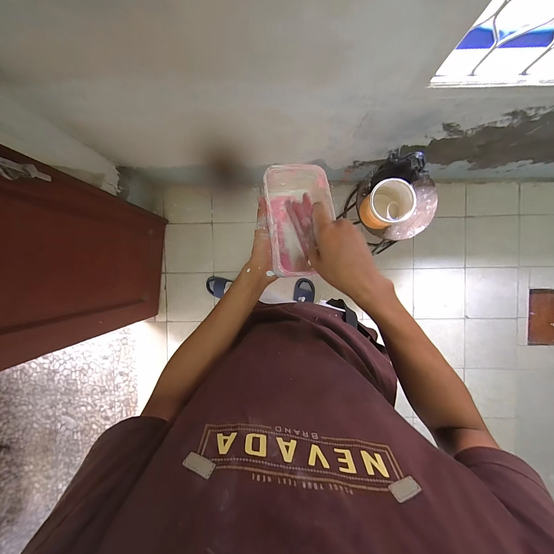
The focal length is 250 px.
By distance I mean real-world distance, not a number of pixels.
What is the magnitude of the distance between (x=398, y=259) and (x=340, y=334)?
125.2cm

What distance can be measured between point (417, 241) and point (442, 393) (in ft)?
4.67

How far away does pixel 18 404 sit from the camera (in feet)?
5.42

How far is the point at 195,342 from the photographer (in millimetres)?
398

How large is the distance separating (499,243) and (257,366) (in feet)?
5.76

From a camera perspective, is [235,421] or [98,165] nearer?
[235,421]

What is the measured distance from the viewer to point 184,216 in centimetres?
154.4

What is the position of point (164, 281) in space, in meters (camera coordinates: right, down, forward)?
(-0.696, 0.027, 1.548)

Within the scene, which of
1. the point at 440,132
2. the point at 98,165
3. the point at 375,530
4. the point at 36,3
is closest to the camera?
the point at 375,530

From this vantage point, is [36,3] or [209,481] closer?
[209,481]

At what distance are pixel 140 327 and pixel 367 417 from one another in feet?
5.42

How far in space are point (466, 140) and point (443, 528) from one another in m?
1.33

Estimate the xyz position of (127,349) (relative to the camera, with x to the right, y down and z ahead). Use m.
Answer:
(-0.964, 0.469, 1.615)

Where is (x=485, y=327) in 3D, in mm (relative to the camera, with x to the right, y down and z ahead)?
(1236, 302, 1490)

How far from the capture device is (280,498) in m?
0.17

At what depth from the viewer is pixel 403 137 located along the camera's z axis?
40.96 inches

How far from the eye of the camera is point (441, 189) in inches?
59.71

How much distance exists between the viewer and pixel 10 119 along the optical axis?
80.6 cm

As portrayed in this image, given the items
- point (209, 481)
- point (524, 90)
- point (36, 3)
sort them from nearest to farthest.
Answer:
point (209, 481), point (36, 3), point (524, 90)

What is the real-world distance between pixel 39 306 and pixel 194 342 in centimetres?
80.8

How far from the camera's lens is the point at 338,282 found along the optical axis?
33.1 cm

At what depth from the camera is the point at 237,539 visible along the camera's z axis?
15.1 centimetres

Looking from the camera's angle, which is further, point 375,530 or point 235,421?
point 235,421
